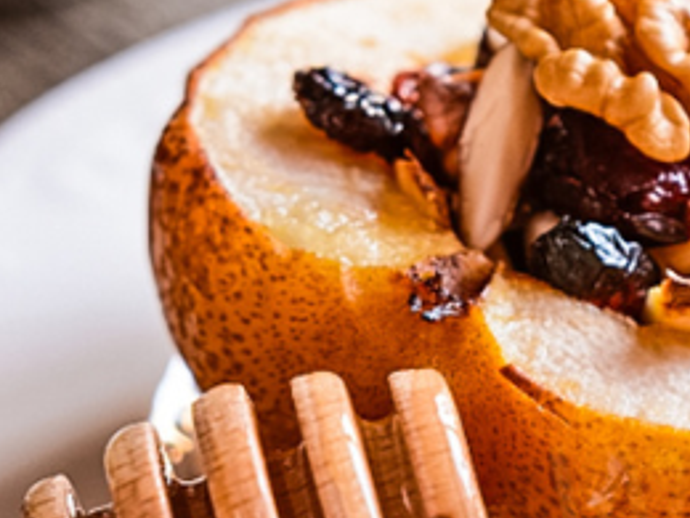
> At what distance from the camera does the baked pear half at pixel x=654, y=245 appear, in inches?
Roughly 13.4 inches.
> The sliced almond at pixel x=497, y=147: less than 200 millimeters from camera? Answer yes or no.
No.
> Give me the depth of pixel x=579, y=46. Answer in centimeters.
Roughly 34.2 centimeters.
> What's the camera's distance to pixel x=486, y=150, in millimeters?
Roughly 342 millimeters.
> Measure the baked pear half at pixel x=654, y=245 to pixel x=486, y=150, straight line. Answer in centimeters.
Roughly 1.8 centimeters.
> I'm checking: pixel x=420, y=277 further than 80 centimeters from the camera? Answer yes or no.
No.
